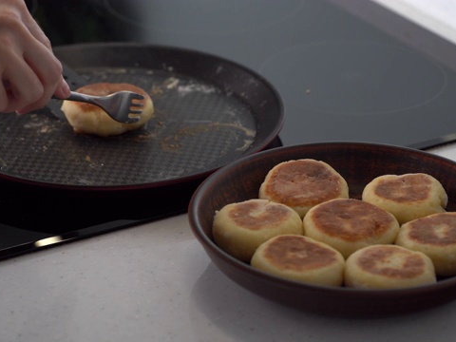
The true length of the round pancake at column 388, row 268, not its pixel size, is 58 mm.
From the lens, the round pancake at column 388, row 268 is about 837 mm away.
